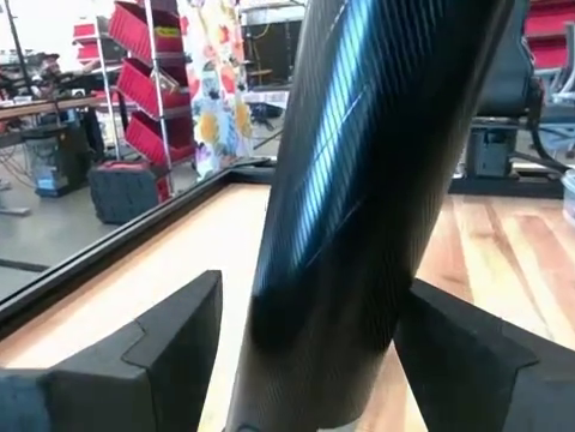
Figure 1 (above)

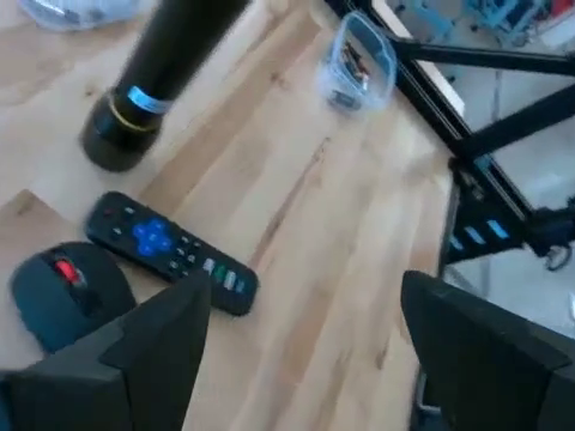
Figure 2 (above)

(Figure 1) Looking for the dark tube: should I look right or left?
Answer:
right
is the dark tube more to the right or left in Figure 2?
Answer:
left
